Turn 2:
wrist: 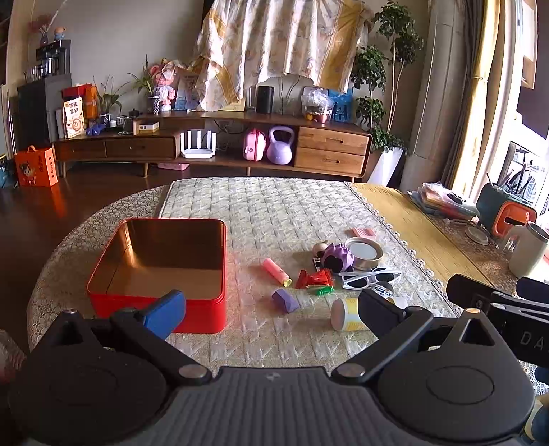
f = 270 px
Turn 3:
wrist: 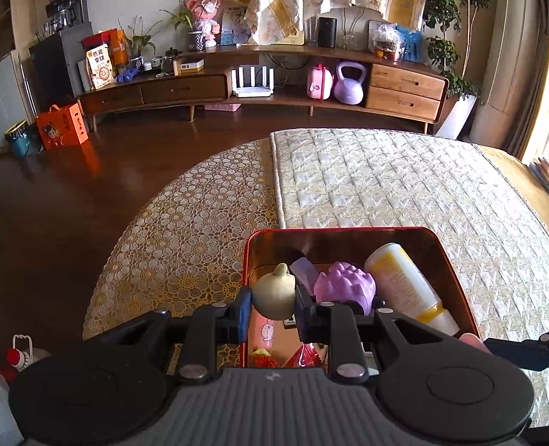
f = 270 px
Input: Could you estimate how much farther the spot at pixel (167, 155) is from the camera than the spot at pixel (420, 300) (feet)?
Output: 3.9 ft
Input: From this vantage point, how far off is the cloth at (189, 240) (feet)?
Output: 1.0 ft
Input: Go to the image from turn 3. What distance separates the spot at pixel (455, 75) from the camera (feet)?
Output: 4.0 ft
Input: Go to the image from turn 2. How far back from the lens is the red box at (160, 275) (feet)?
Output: 1.3 ft
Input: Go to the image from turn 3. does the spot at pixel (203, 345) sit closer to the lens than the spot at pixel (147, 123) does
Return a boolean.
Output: true
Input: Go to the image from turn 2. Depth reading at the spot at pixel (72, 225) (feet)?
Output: 4.2 ft
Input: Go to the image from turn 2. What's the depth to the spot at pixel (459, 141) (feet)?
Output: 4.9 ft
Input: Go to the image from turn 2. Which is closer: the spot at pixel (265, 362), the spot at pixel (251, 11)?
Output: the spot at pixel (265, 362)
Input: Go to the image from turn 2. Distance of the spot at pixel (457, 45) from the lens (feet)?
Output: 4.1 ft
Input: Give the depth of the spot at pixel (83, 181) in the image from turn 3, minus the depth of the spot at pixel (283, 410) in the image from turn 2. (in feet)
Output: 4.0 ft
